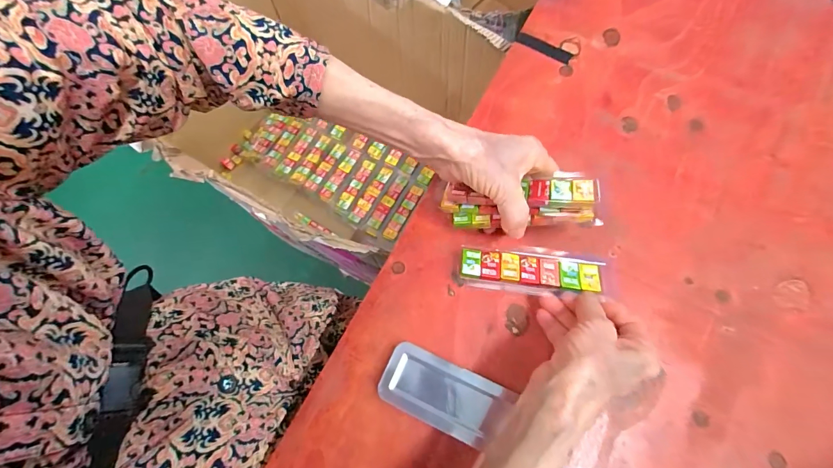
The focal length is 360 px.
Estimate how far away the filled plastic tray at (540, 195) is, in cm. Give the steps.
Opposite edges: (439, 204), (600, 197)
Real size ~ 14.2 cm
Size in pixels = sqrt((600 - 439)**2 + (204 - 197)**2) = 161 px
Depth = focal length * real size / size in pixels = 360 * 14.2 / 161 = 31.8 cm
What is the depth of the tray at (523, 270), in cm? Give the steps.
Opposite edges: (458, 264), (602, 276)
Real size ~ 12.6 cm
Size in pixels = sqrt((602 - 458)**2 + (276 - 264)**2) = 144 px
Depth = focal length * real size / size in pixels = 360 * 12.6 / 144 = 31.5 cm
